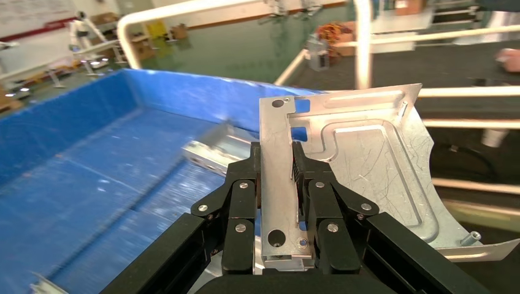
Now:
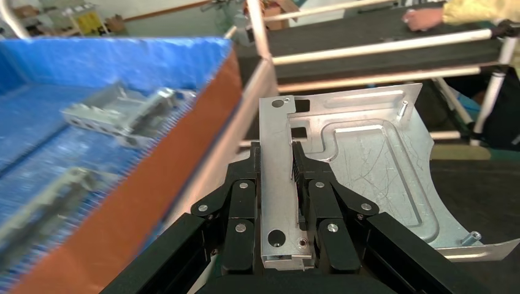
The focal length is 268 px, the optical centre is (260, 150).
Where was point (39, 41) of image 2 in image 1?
[160, 73]
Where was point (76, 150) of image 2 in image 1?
[198, 191]
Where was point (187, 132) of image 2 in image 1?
hidden
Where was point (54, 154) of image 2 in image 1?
[179, 191]
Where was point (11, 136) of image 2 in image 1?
[138, 164]
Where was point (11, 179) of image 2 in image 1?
[146, 213]
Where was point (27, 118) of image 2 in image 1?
[147, 146]
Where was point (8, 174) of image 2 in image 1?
[142, 207]
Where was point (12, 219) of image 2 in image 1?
hidden
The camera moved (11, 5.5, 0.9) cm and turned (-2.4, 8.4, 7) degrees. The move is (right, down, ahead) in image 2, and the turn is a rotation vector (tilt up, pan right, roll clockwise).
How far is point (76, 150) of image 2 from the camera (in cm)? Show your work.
In image 1: (198, 191)
Lens distortion: small
With the camera's turn undone = (198, 191) rotated by (2.4, -8.4, -7) degrees = (161, 191)
Shift in x = 161 - 76 = 85 px
Pixels from centre = 161 - 260 = -99 px
Depth = (focal length · move right - pixels from centre · move ahead) / shift = (268 · 11 - (-99) · 0.9) / 85 = (2948 - (-89.1)) / 85 = 3037.1 / 85 = 35.7 cm
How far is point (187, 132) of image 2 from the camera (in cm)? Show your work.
In image 1: hidden, so can't triangulate
Depth ≈ 27.1 cm
